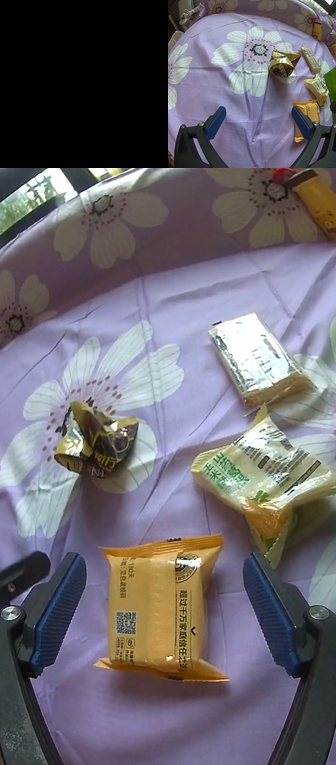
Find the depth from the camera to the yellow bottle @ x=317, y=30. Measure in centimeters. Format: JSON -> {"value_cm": 29.9}
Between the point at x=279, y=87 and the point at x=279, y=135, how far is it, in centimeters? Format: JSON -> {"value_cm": 10.5}
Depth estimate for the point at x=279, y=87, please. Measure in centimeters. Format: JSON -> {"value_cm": 16.9}
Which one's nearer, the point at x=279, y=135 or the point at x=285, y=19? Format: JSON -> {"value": "point at x=279, y=135"}
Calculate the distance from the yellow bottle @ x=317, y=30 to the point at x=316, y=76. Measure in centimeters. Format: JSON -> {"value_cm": 42.8}
